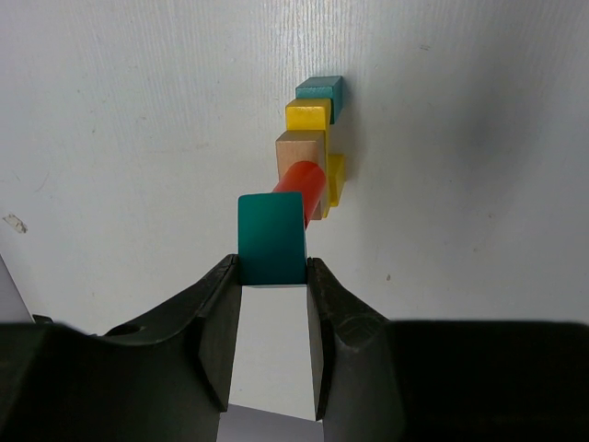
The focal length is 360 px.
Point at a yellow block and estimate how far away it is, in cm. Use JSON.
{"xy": [336, 160], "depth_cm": 28.8}
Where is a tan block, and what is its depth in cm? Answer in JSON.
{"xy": [297, 146], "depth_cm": 20.4}
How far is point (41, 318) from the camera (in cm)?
51.8
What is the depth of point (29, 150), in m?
0.376
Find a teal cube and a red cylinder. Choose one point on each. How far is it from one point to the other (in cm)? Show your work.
Teal cube: at (271, 218), depth ≈ 14.1 cm
Red cylinder: at (304, 177), depth ≈ 18.8 cm
Difference across the image ≈ 2.7 cm
Depth difference = 18.8 - 14.1 = 4.7 cm
Straight-line distance = √(difference across the image² + depth difference²) = √(2.7² + 4.7²) = 5.4 cm
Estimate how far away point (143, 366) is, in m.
0.051
